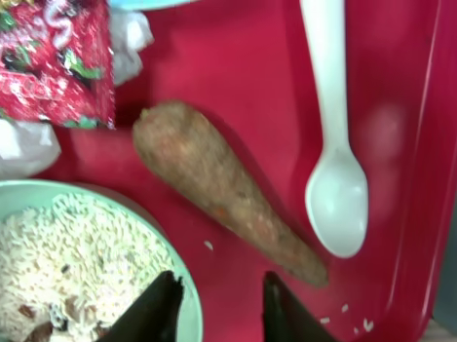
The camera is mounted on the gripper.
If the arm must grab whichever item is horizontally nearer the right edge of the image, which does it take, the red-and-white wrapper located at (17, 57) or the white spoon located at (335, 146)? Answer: The white spoon
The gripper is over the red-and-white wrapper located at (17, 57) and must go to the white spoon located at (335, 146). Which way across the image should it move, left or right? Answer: Right
